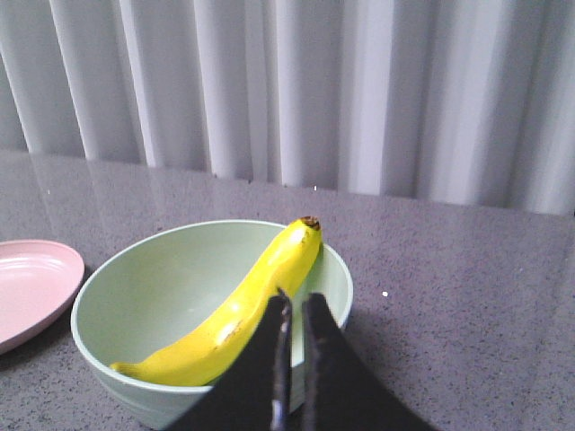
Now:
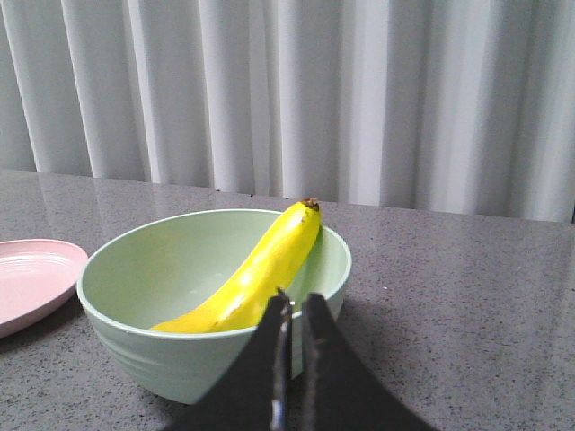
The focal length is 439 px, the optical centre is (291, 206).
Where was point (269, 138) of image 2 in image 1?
[266, 123]
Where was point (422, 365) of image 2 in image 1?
[422, 385]
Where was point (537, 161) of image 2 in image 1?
[543, 152]
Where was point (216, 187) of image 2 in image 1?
[213, 171]
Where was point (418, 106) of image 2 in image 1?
[422, 93]
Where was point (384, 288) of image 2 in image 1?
[384, 295]
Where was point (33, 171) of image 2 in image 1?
[25, 152]
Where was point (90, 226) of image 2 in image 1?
[85, 219]
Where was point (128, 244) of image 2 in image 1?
[123, 264]
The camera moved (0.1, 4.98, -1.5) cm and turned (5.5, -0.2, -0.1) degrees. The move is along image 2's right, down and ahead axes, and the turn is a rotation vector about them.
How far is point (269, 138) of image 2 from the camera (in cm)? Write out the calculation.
Same point in image 1: (266, 123)
Lens distortion: small
With the camera's turn undone = (266, 123) rotated by (-5.5, 0.2, 0.1) degrees = (268, 166)
Parallax in y = 166 − 138 = 28 px
Pixels from centre = 166 − 206 = -40 px
Depth = (focal length × move down − pixels from centre × move ahead) ÷ parallax = (439 × 4.98 − (-40) × (-1.5)) ÷ 28 = (2186.22 − 60) ÷ 28 = 2126.22 ÷ 28 = 75.9 cm
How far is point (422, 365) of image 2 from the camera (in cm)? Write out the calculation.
Same point in image 1: (422, 385)
Lens distortion: small
With the camera's turn undone = (422, 385) rotated by (-5.5, 0.2, 0.1) degrees = (429, 437)
Parallax in y = 437 − 365 = 72 px
Pixels from centre = 437 − 206 = 231 px
Depth = (focal length × move down − pixels from centre × move ahead) ÷ parallax = (439 × 4.98 − 231 × (-1.5)) ÷ 72 = (2186.22 − (-346.5)) ÷ 72 = 2532.72 ÷ 72 = 35.2 cm
